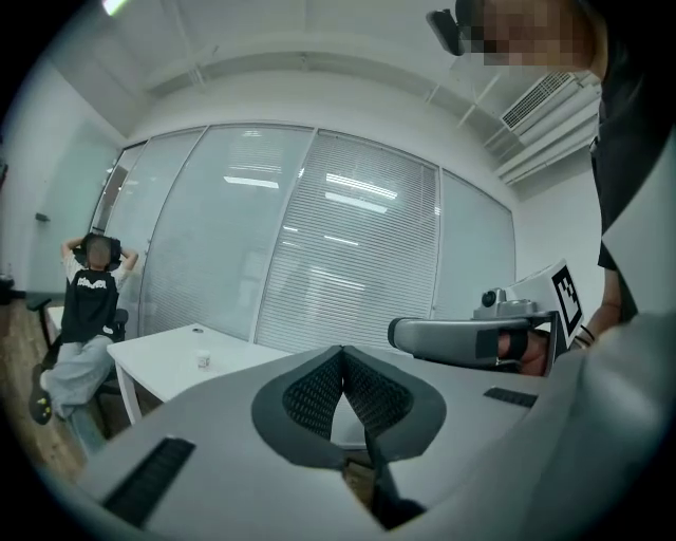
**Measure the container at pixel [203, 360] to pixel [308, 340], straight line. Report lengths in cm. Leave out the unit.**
54.1

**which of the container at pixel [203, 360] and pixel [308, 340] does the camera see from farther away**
pixel [308, 340]

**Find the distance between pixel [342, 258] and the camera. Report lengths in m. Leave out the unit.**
0.932

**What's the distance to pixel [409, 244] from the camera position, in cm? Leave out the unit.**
98.8

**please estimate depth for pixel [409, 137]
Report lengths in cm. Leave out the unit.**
111.3

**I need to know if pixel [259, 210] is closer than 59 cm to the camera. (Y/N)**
N.

